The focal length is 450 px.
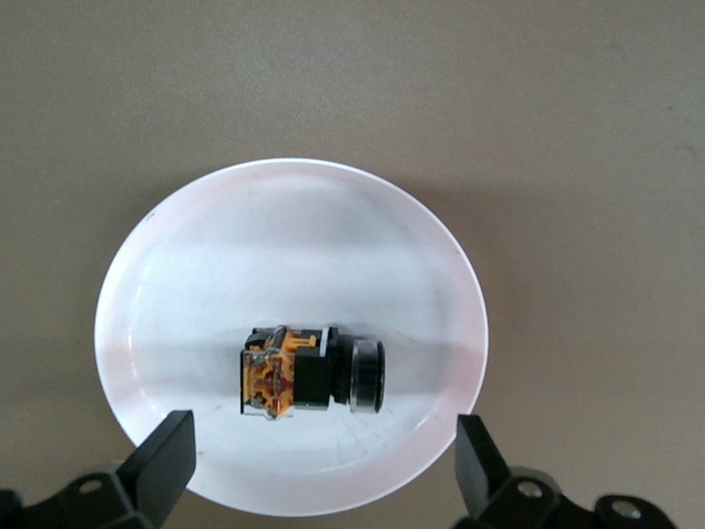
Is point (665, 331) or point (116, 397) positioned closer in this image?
point (116, 397)

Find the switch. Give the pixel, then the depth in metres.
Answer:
(293, 370), 0.203 metres

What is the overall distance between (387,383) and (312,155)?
12.4 cm

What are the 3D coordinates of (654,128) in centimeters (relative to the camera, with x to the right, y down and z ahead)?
(14.7, -6.6, 21.2)

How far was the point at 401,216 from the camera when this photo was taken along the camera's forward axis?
0.206m

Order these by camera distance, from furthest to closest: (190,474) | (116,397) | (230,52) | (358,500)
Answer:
1. (358,500)
2. (116,397)
3. (230,52)
4. (190,474)

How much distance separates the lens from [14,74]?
191mm

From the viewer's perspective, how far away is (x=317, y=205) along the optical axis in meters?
0.207

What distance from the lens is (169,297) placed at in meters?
0.217

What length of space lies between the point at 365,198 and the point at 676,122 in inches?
6.17

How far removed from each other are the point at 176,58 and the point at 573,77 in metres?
0.179

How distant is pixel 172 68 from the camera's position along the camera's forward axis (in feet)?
0.635

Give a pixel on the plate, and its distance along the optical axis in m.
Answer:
[277,239], 0.213 m

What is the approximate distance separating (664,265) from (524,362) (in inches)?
3.50

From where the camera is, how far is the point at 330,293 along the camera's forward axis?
0.223 metres

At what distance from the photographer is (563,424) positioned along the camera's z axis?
0.252 meters

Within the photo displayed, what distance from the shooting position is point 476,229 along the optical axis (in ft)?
0.722

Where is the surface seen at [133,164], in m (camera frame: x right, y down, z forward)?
(-0.100, -0.046, 0.203)

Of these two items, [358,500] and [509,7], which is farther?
[358,500]
